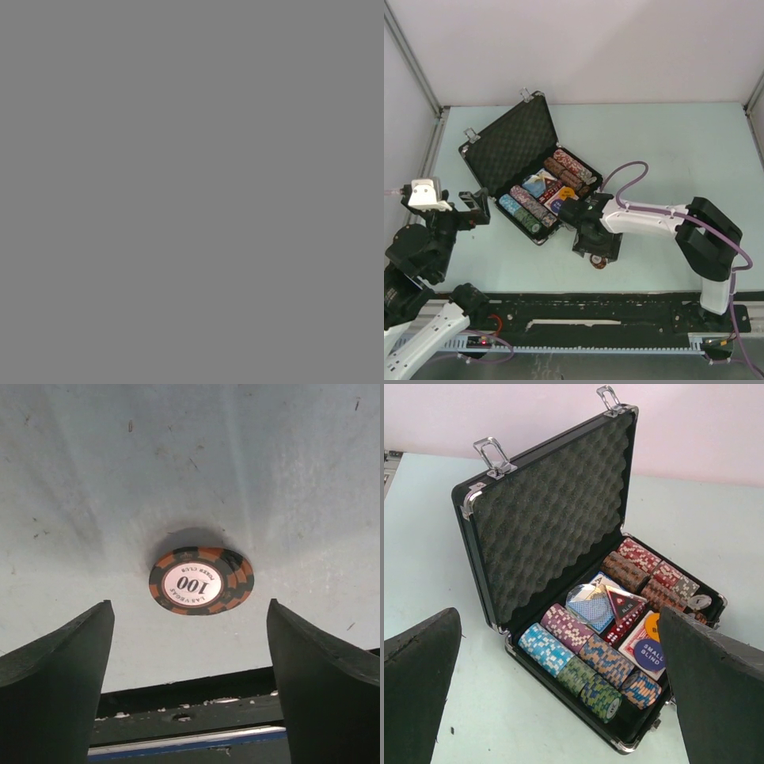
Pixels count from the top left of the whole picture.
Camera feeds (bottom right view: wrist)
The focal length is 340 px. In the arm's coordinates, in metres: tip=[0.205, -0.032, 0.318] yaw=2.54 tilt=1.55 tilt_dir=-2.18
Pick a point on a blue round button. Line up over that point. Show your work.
Blue round button: pixel (649, 654)
Going straight down, the gripper lands at: (523, 758)
Error right in the image ≈ 0.163 m
Error up in the image ≈ 0.125 m
Image right, in the arm's axes = (cos(yaw), sin(yaw)) = (cos(2.54), sin(2.54)) = (-0.824, 0.566)
Image up, in the arm's axes = (-sin(yaw), cos(yaw)) = (-0.566, -0.824)
Move = error right × image right + error up × image up = 0.163 × (-0.824, 0.566) + 0.125 × (-0.566, -0.824) = (-0.205, -0.011) m
Goal = tip + move = (0.205, -0.032) + (-0.205, -0.011) = (0.000, -0.043) m
Length of the move = √((-0.205)² + (-0.011)²) = 0.205 m
Already lined up (within 0.02 m)? 0.205 ≥ 0.02, so no
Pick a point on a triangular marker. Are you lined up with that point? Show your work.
Triangular marker: pixel (625, 602)
Going straight down, the gripper lands at: (523, 758)
Error right in the image ≈ 0.137 m
Error up in the image ≈ 0.207 m
Image right, in the arm's axes = (cos(yaw), sin(yaw)) = (cos(2.54), sin(2.54)) = (-0.824, 0.566)
Image up, in the arm's axes = (-sin(yaw), cos(yaw)) = (-0.566, -0.824)
Move = error right × image right + error up × image up = 0.137 × (-0.824, 0.566) + 0.207 × (-0.566, -0.824) = (-0.230, -0.093) m
Goal = tip + move = (0.205, -0.032) + (-0.230, -0.093) = (-0.025, -0.125) m
Length of the move = √((-0.230)² + (-0.093)²) = 0.248 m
Lined up (within 0.02 m)? 0.248 ≥ 0.02, so no
